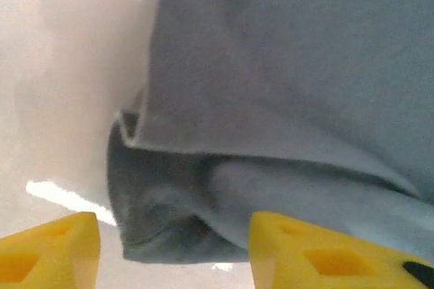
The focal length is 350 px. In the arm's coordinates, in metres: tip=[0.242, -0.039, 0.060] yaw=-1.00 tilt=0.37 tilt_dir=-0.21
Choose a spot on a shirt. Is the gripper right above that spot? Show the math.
Shirt: pixel (168, 220)
Going straight down, the gripper lands at: (151, 182)
Offset right in the image ≈ 0.006 m
Offset up in the image ≈ -0.015 m
Image right, in the arm's axes = (cos(yaw), sin(yaw)) = (cos(-1.00), sin(-1.00)) = (0.540, -0.841)
Image up, in the arm's axes = (-sin(yaw), cos(yaw)) = (0.841, 0.540)
Move = offset right · image right + offset up · image up = 0.006 · (0.540, -0.841) + (-0.015) · (0.841, 0.540) = (-0.009, -0.013) m
New position = tip + move = (0.242, -0.039) + (-0.009, -0.013) = (0.233, -0.052) m
Distance to move = √((-0.009)² + (-0.013)²) = 0.016 m
Lined up (within 0.02 m)? 0.016 < 0.02, so yes
